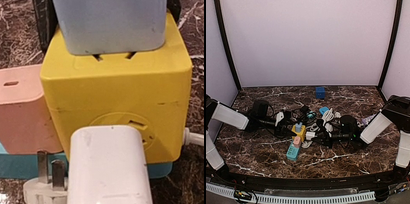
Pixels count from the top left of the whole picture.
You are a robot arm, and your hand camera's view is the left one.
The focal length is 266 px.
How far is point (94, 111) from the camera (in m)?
0.106
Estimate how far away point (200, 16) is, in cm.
30.6
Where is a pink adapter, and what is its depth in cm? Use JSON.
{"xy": [14, 110], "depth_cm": 12.1}
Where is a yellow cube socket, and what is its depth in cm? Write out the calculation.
Location: (118, 93)
Edge pixels: (48, 107), (190, 86)
Size in pixels = √((190 − 48)² + (107 − 86)²) = 144 px
Physical size ≈ 5.7 cm
Depth = focal length × physical size / size in pixels = 266 × 5.7 / 144 = 10.5 cm
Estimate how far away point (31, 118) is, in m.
0.124
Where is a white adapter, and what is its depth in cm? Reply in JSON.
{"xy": [109, 194], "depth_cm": 7.4}
